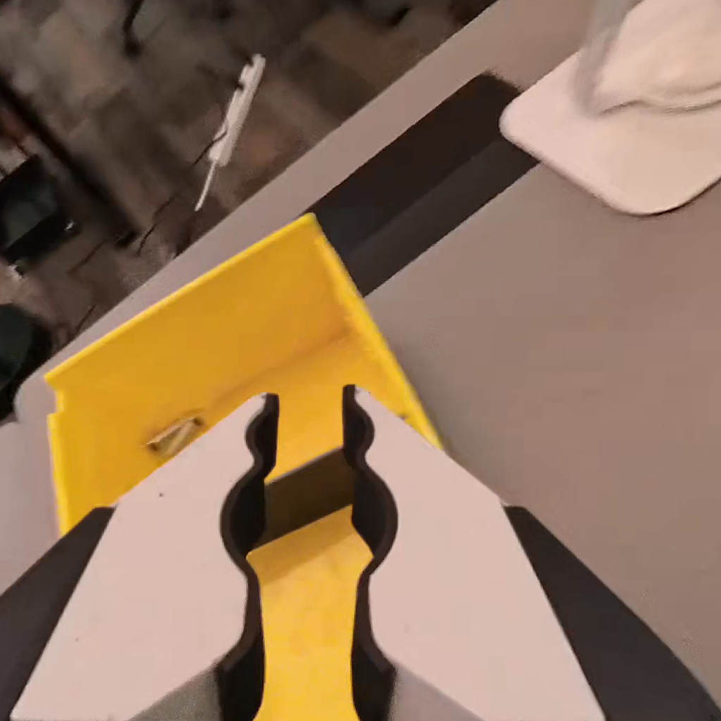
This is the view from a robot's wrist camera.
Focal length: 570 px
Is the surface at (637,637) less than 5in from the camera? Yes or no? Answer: yes
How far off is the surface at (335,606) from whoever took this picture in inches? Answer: approx. 13.1in
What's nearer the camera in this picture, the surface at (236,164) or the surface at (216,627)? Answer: the surface at (216,627)
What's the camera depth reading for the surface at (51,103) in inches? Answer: approx. 95.4in
